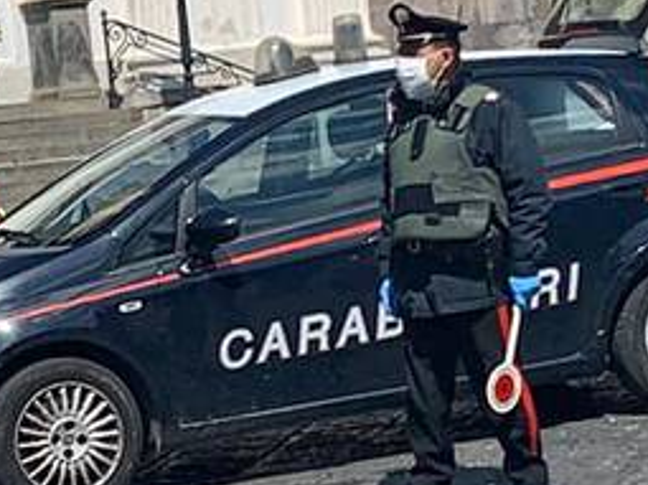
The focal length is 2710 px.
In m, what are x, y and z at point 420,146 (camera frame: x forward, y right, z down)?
(9.38, 0.33, -0.33)

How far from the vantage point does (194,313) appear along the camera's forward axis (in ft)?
33.7

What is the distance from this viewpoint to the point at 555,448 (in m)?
10.6

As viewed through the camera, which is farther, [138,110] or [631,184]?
[138,110]

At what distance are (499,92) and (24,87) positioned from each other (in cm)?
1901

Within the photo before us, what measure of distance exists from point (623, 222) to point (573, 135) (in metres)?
0.43

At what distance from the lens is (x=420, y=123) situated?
9.44 m

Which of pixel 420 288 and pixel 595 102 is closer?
pixel 420 288

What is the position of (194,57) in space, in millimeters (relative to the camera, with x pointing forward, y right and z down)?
(28620, -1364, -1952)

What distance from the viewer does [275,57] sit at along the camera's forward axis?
28062 mm

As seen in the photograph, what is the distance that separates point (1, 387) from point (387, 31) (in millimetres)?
22559

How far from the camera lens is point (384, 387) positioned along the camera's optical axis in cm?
1056

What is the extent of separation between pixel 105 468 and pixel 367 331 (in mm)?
1156

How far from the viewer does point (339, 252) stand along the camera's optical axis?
10431 millimetres

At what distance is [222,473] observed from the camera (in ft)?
35.8

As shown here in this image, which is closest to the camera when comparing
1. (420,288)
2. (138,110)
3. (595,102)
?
(420,288)

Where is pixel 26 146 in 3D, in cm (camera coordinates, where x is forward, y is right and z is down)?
(2620, -286, -93)

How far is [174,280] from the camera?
10.3 metres

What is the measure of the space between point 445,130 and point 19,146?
1710 centimetres

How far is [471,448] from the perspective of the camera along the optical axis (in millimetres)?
10848

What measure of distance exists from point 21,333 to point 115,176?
1098 millimetres

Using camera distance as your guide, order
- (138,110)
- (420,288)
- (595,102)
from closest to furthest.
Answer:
(420,288)
(595,102)
(138,110)

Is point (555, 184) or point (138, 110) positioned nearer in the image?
point (555, 184)
